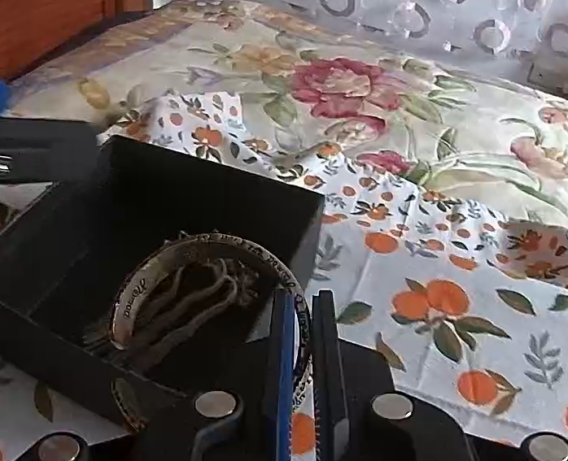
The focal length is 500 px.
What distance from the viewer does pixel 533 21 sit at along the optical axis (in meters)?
1.685

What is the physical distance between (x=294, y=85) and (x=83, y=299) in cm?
90.8

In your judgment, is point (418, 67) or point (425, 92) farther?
point (418, 67)

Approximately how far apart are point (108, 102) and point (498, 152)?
0.766m

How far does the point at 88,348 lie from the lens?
0.744 ft

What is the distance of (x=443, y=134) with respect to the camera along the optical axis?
0.970 meters

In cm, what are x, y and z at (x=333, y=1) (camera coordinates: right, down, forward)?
(20.4, -96.1, 194.8)

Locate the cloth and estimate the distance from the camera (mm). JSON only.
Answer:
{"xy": [550, 366], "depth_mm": 240}

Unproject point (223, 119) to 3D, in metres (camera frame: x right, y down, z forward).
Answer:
(-0.109, -0.196, 0.878)

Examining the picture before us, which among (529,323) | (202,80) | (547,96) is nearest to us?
(529,323)

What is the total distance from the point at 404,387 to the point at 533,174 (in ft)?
2.628

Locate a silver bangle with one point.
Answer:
(174,260)

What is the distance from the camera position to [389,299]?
0.273 m

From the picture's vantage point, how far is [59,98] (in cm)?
81.8

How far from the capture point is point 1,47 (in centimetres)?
93.7

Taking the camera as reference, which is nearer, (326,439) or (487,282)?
(326,439)

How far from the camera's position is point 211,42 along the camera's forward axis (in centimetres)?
117.1

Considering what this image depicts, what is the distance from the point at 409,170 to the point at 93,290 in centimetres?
69.7

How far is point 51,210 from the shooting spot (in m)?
0.236
